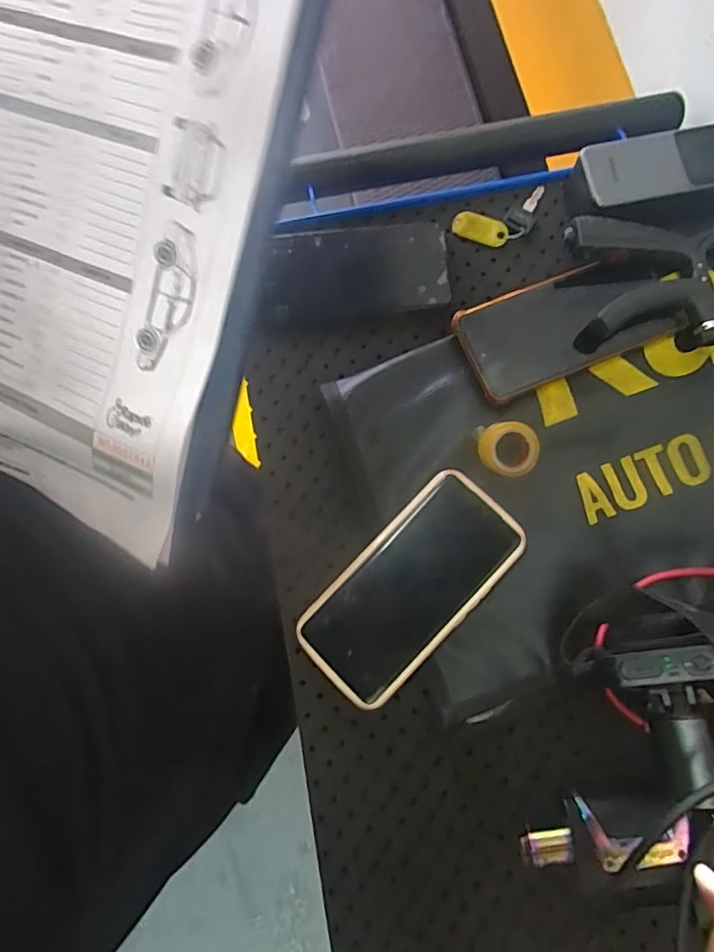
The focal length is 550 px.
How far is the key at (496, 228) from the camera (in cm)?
46.9
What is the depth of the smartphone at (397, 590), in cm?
39.8
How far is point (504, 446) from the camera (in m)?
0.395
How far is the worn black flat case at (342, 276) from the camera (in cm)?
46.0
